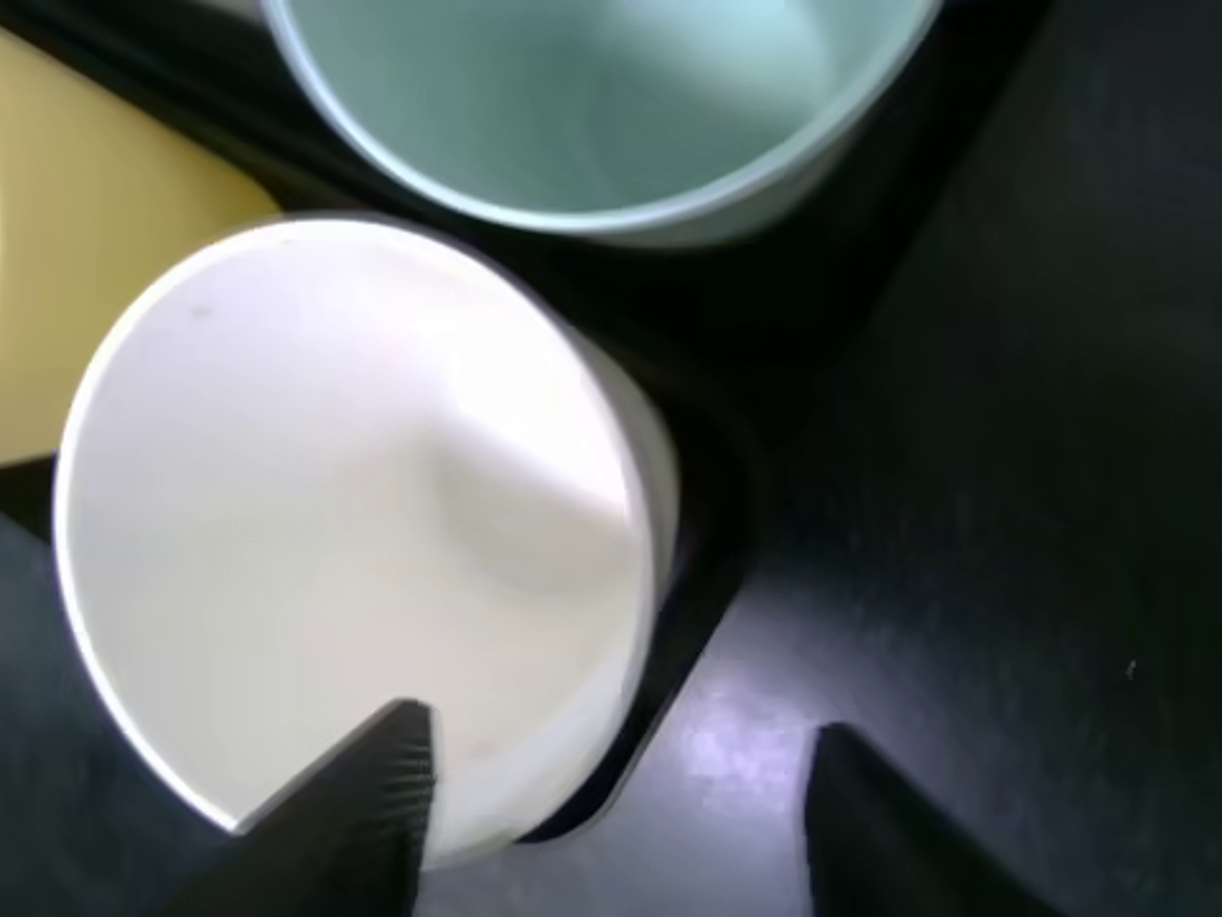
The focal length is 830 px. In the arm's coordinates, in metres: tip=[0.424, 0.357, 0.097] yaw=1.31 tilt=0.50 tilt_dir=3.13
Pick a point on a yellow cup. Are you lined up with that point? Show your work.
Yellow cup: pixel (6, 199)
Spot straight below the gripper: (710, 551)
Error right in the image ≈ -0.087 m
Error up in the image ≈ 0.065 m
Image right, in the arm's axes = (cos(yaw), sin(yaw)) = (cos(1.31), sin(1.31)) = (0.258, 0.966)
Image up, in the arm's axes = (-sin(yaw), cos(yaw)) = (-0.966, 0.258)
Move = error right * image right + error up * image up = -0.087 * (0.258, 0.966) + 0.065 * (-0.966, 0.258) = (-0.085, -0.067) m
Target = tip + move = (0.424, 0.357) + (-0.085, -0.067) = (0.339, 0.290) m
Length of the move = sqrt((-0.085)^2 + (-0.067)^2) = 0.108 m
Lined up (within 0.02 m)? 0.108 >= 0.02, so no
